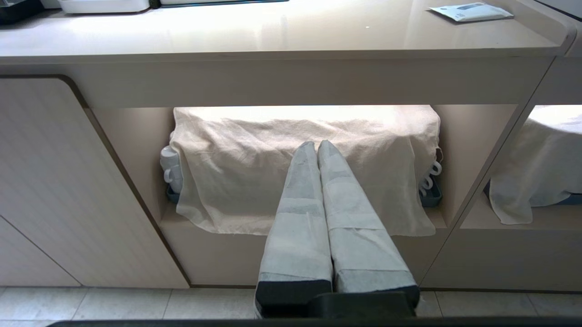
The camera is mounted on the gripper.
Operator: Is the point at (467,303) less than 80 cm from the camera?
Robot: no
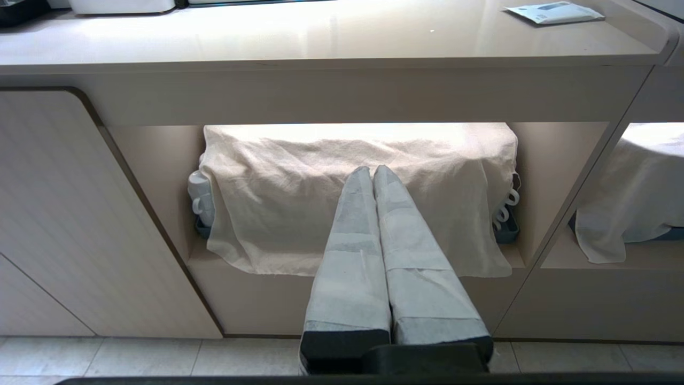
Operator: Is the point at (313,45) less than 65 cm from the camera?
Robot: yes
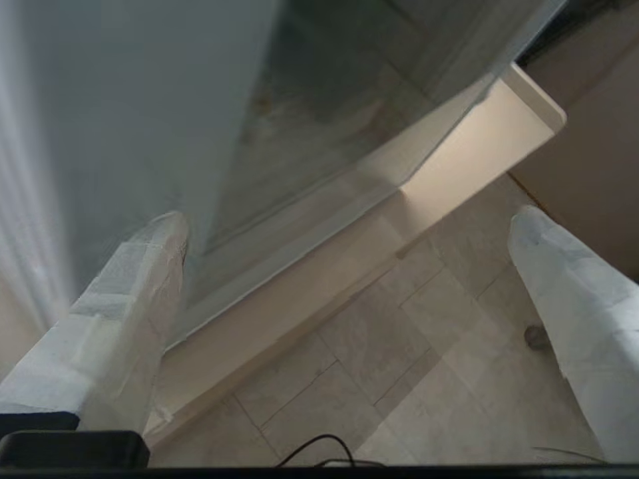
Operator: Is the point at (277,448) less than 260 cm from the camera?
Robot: yes
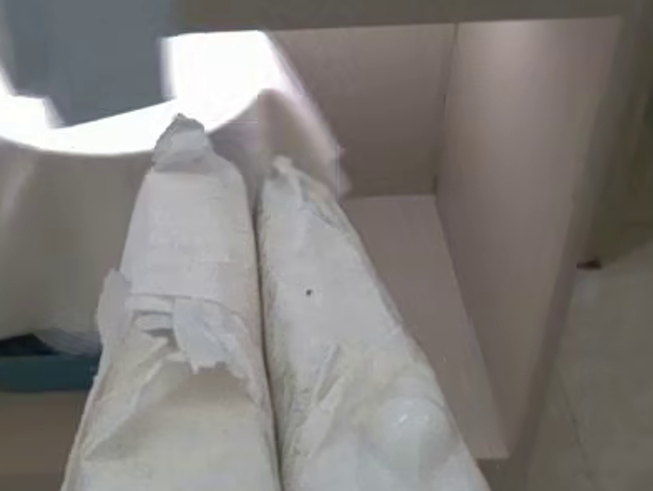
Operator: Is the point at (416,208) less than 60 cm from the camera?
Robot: no
